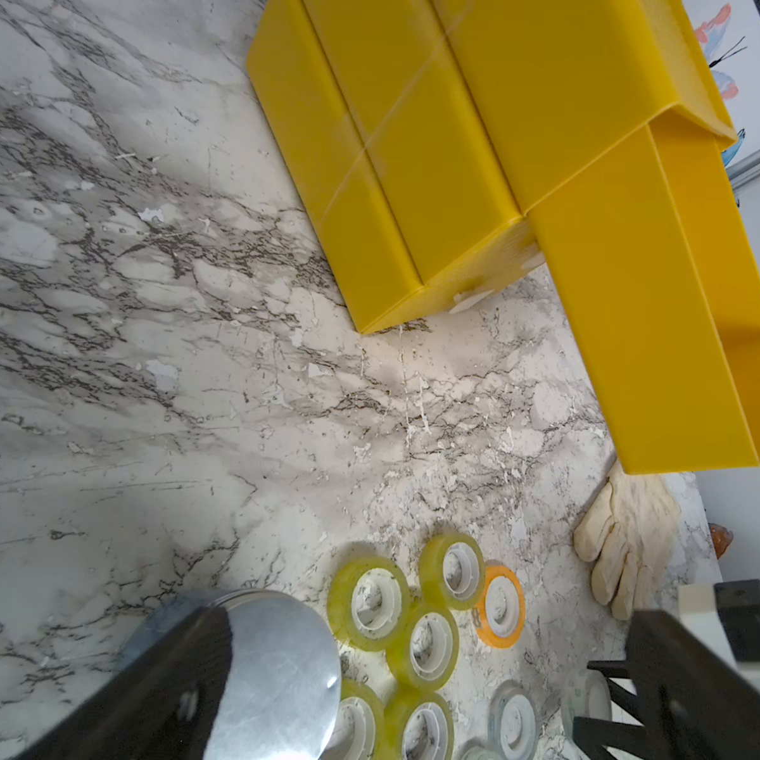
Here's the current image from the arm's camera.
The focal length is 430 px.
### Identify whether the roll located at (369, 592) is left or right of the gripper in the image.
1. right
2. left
2. left

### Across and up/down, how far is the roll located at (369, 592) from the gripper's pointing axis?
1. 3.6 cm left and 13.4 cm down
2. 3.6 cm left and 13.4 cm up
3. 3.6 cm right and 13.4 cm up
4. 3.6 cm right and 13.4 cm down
1. 3.6 cm left and 13.4 cm down

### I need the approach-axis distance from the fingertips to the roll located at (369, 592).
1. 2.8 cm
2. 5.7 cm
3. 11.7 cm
3. 11.7 cm

